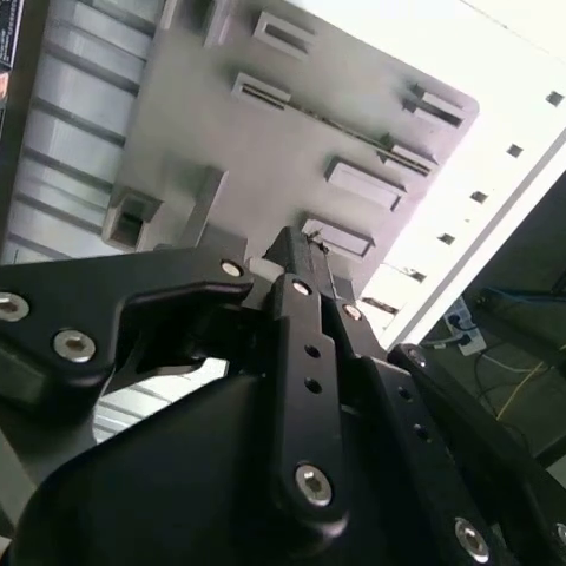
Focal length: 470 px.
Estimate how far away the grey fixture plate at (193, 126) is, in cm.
33.1
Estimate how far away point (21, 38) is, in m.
0.288
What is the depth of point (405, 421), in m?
0.085
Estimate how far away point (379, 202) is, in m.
0.338
